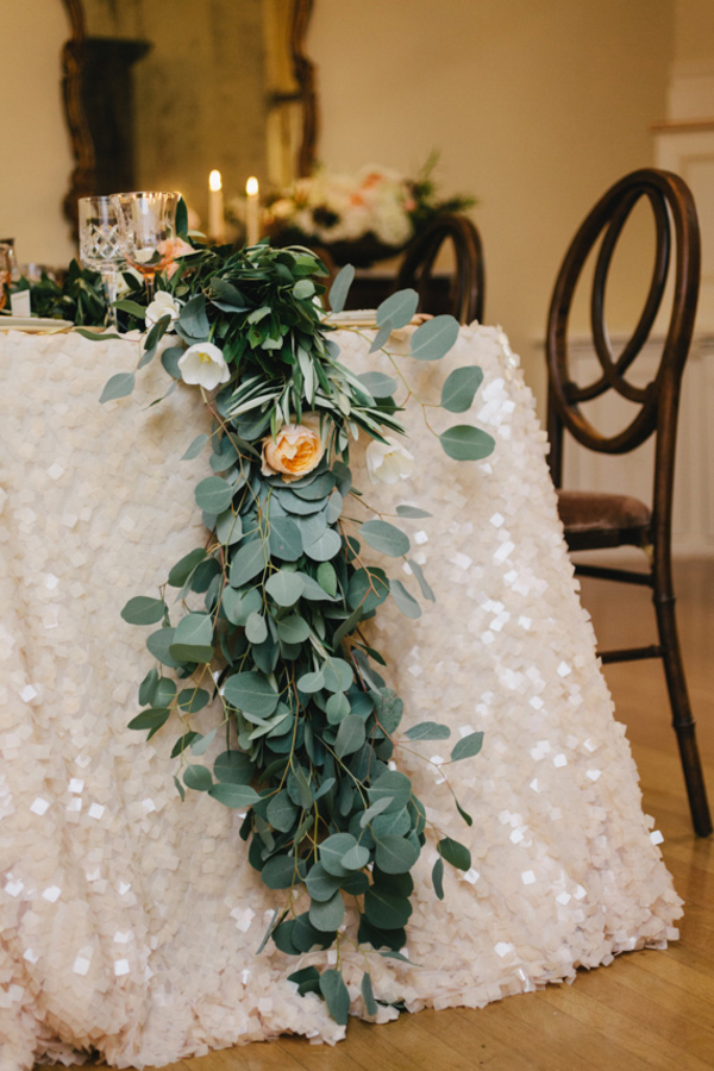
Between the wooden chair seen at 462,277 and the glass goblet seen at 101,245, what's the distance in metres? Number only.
1.09

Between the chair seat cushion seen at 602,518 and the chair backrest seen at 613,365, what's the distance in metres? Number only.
0.26

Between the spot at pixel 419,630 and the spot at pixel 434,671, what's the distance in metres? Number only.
0.05

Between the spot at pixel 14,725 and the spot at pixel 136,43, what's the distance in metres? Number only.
2.69

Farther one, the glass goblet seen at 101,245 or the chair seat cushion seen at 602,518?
chair seat cushion

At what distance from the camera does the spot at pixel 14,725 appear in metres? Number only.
1.60

